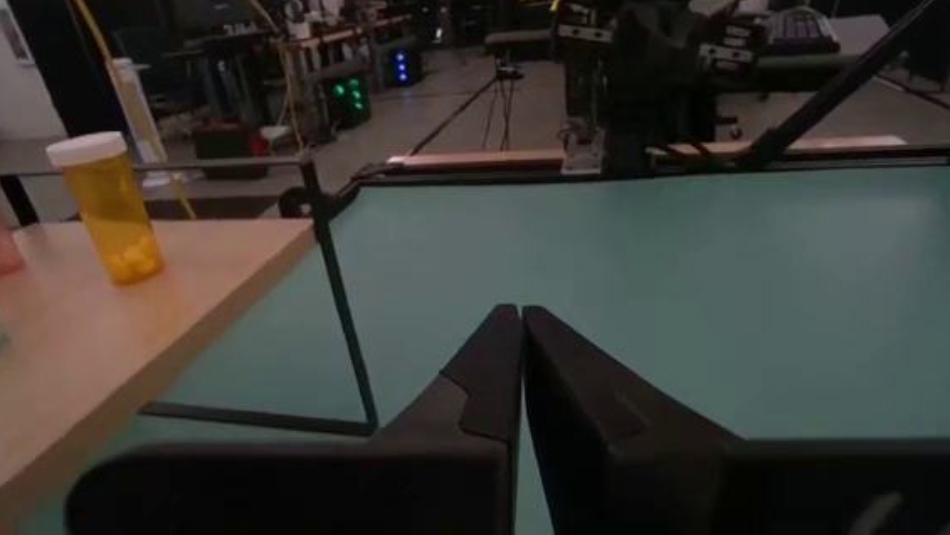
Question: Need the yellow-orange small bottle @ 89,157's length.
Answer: 0.063 m.

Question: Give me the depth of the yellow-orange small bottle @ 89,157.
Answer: 0.217 m.

